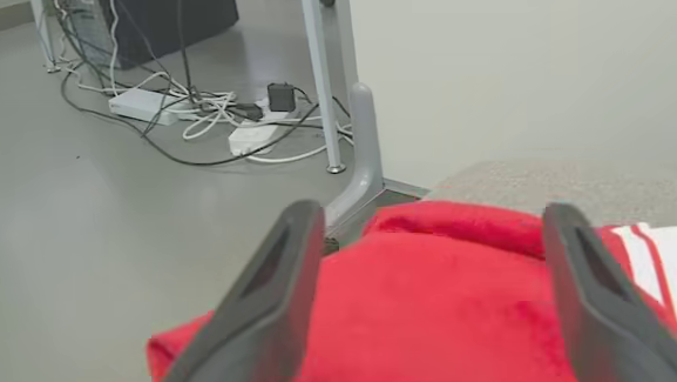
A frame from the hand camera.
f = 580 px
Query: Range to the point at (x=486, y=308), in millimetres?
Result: 157 mm
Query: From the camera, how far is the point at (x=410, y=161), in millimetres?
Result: 998 mm
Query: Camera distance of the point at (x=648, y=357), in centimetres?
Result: 6.7 cm
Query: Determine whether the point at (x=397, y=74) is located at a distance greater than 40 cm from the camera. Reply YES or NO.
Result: YES
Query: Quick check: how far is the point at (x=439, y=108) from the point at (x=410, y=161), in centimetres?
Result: 13.6 cm
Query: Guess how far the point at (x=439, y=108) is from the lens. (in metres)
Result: 0.892 m
